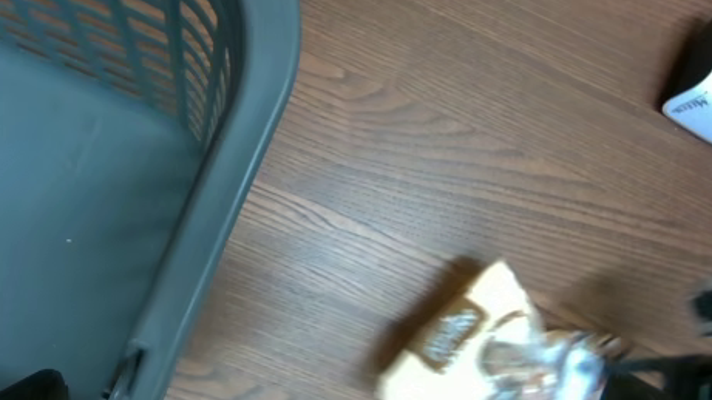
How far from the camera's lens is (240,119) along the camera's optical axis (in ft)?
0.51

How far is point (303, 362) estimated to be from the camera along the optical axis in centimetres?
42.2

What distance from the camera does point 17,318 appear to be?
1.205 feet

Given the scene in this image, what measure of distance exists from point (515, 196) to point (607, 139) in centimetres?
11.7

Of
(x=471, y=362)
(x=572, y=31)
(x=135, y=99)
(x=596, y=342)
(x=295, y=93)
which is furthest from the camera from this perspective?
(x=572, y=31)

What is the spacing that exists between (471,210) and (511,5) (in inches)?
8.11

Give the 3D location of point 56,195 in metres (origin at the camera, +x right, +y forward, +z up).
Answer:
(-0.237, 0.382, 0.004)

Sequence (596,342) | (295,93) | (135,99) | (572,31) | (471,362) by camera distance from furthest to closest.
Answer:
(572,31) → (596,342) → (295,93) → (471,362) → (135,99)

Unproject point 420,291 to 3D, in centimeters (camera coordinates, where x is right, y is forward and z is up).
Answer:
(5.7, 45.2, -8.2)

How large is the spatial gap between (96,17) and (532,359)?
0.41 meters

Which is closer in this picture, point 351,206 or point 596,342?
point 351,206

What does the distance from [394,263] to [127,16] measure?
291mm

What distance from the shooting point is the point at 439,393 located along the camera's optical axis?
0.41m

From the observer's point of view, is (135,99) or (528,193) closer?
(135,99)

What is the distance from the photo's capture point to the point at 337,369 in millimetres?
428

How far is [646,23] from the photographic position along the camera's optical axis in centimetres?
53.5

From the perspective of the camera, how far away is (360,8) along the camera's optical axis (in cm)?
46.8

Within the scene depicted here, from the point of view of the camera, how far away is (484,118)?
48.4 cm

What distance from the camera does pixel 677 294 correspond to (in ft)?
1.68

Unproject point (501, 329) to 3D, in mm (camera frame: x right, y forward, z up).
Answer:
(121, 423, -109)

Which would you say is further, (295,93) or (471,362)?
(295,93)

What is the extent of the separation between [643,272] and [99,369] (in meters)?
0.50

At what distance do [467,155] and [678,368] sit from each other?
239mm
